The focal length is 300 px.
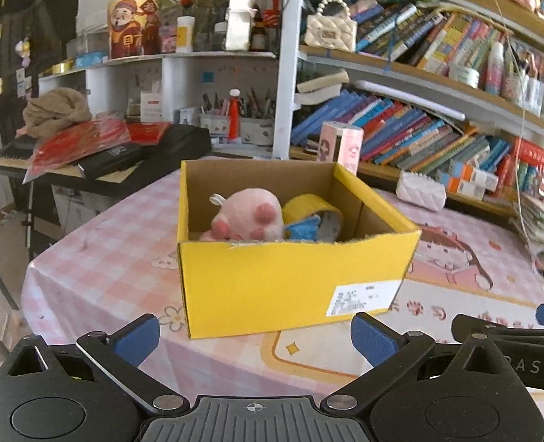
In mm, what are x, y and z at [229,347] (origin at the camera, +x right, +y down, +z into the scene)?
(-40, 122, 266)

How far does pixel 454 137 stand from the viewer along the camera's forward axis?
0.672 metres

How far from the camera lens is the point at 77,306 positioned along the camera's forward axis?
12.11 inches

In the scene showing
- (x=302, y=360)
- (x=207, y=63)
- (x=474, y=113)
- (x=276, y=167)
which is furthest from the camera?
(x=207, y=63)

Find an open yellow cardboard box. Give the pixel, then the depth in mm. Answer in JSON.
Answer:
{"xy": [287, 284], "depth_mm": 255}

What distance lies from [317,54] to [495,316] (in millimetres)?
675

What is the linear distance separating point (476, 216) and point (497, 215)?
0.225 ft

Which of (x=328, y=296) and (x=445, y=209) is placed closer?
(x=328, y=296)

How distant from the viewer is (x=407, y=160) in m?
0.748

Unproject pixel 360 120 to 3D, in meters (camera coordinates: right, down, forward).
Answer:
(0.237, -0.270, 0.737)

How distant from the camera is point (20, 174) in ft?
2.245

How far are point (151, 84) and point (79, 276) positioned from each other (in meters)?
1.010

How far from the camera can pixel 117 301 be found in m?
0.299

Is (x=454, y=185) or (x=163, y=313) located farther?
(x=454, y=185)

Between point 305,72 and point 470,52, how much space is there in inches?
19.73

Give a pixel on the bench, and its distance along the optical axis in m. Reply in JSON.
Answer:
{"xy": [104, 256], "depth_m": 0.366}

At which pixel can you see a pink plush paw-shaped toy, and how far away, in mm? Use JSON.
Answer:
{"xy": [251, 215], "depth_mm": 326}

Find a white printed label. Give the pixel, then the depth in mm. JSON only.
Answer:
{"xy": [364, 298], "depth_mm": 299}

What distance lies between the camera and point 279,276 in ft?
0.815

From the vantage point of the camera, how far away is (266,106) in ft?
3.010

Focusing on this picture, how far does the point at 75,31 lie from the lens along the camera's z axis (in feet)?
3.377
